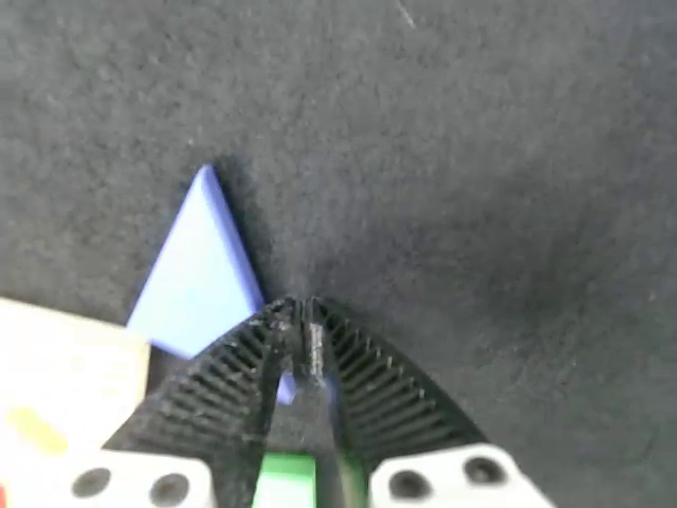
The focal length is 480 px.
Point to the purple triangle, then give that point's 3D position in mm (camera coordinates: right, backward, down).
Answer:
(199, 274), at (-32, -117, 7)

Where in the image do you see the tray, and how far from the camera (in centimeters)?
(63, 360), 13.1 centimeters

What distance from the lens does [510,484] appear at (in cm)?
7.2

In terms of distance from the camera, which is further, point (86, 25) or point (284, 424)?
point (284, 424)

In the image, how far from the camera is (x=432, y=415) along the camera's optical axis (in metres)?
0.088

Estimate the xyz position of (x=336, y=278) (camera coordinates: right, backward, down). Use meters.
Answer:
(0.001, -0.123, 0.008)

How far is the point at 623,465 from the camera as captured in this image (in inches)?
5.87

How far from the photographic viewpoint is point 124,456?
0.251 feet

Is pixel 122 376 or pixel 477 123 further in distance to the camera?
pixel 122 376

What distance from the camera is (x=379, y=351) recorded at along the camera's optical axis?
105mm

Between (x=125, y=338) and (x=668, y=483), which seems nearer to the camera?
(x=125, y=338)

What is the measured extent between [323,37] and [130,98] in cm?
4.4

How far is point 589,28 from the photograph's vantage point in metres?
0.097

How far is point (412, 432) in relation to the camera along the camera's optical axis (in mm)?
85

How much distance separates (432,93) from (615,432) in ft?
0.378

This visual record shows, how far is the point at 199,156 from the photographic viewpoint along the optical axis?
110 millimetres

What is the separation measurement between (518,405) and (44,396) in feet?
0.445

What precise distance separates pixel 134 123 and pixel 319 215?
4.6 centimetres

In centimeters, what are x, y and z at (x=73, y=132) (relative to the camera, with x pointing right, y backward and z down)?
(-5.8, -10.8, -2.5)
